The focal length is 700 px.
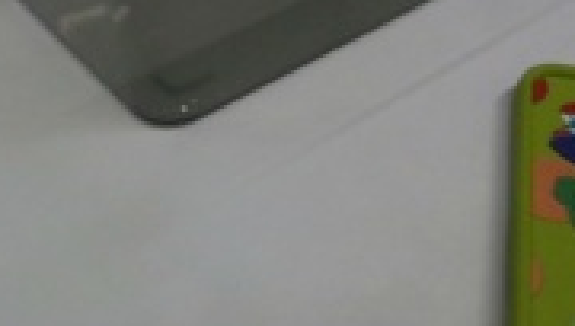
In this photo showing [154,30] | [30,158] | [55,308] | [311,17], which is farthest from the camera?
[311,17]

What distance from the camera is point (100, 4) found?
26.0cm

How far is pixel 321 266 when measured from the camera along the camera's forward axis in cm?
23.8

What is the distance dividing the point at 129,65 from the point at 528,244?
157 mm

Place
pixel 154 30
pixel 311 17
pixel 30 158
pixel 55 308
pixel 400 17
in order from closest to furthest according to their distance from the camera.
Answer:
1. pixel 55 308
2. pixel 154 30
3. pixel 30 158
4. pixel 311 17
5. pixel 400 17

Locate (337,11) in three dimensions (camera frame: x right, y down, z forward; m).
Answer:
(0.020, -0.065, 0.305)

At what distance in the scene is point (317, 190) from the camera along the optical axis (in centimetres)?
26.3

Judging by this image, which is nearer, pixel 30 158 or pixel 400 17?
pixel 30 158

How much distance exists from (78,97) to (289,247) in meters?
0.121

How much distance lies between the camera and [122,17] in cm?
24.9

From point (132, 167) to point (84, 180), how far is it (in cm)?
1.9

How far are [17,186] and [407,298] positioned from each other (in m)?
0.151

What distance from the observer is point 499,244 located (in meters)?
0.247

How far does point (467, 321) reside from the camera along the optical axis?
0.739 feet

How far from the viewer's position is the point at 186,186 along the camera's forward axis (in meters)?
0.262

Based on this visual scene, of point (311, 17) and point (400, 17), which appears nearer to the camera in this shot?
point (311, 17)

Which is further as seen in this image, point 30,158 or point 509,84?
point 509,84

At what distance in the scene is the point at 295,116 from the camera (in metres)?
0.291

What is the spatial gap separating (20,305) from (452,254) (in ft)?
0.485

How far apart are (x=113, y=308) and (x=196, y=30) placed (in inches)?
4.16

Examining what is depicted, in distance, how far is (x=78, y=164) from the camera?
26.9cm

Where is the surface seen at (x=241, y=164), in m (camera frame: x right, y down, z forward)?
(-0.019, 0.001, 0.271)

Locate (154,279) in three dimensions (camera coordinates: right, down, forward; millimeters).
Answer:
(-46, 40, 232)
